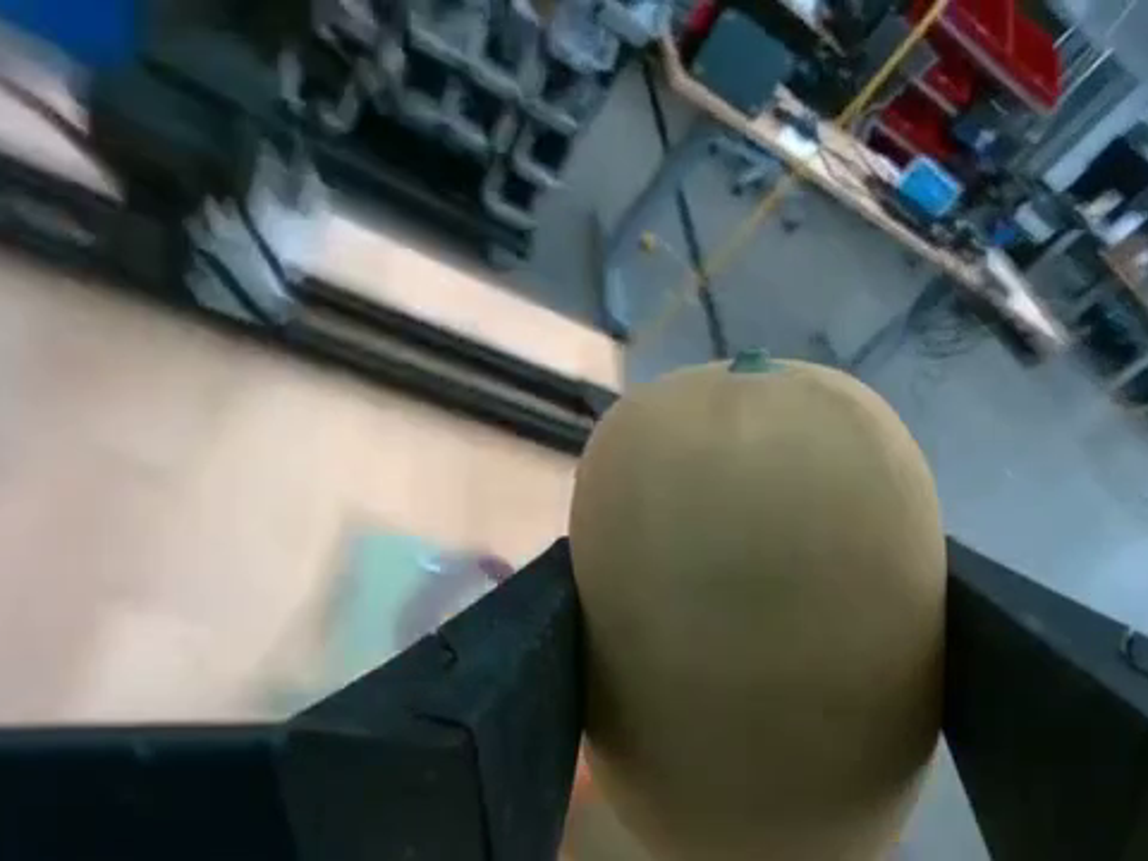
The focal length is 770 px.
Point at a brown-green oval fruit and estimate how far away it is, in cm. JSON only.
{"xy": [756, 539], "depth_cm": 8.1}
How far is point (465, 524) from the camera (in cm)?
51.7
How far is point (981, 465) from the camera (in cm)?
316.6
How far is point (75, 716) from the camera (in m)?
0.33
